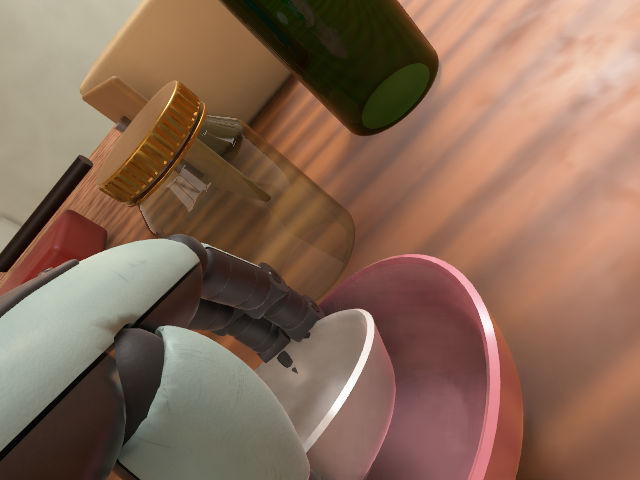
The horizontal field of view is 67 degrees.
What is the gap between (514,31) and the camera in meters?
0.244

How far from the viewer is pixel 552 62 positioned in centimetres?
21.2

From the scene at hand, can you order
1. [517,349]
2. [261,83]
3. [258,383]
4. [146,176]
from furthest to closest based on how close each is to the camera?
[261,83], [146,176], [517,349], [258,383]

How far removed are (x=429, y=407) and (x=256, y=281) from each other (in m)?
0.067

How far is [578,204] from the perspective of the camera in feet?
0.542

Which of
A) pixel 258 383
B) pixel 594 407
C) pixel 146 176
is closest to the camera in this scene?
pixel 258 383

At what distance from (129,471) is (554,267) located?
140mm

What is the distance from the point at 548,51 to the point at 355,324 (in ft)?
0.532

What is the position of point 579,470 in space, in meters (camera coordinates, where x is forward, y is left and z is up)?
(0.124, -0.067, -0.059)

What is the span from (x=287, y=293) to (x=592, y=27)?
17.5 centimetres

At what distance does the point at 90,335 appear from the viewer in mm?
69

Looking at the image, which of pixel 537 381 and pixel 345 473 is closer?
pixel 345 473

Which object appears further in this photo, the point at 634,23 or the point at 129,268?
the point at 634,23

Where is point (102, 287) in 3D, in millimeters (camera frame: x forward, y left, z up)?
(80, 36, -8)

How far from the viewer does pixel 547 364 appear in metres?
0.144

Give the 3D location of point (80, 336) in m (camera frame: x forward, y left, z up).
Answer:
(0.068, 0.034, -0.014)

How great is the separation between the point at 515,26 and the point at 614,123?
0.100 metres

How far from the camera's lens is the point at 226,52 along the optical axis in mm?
418

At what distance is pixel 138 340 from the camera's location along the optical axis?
76 millimetres

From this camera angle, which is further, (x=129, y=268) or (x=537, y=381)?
(x=537, y=381)

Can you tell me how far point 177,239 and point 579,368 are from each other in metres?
0.117

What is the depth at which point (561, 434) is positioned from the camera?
0.430 feet

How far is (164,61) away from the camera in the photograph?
406mm
